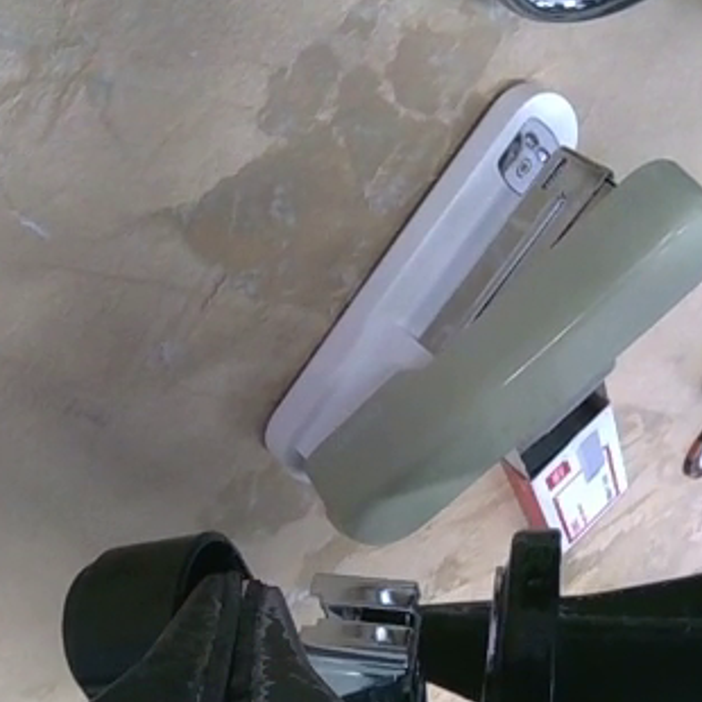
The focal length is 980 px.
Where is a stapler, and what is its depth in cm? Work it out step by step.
Position in the image: (549, 254)
Endpoints: (343, 530), (610, 175)
Size in the image = √((610 - 343)² + (530 - 175)²) = 444 px
Physical size ≈ 9.4 cm
Distance from the camera = focal length · physical size / size in the image = 980 · 9.4 / 444 = 20.7 cm
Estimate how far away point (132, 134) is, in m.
0.166
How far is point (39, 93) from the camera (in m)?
0.151
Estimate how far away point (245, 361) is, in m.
0.216
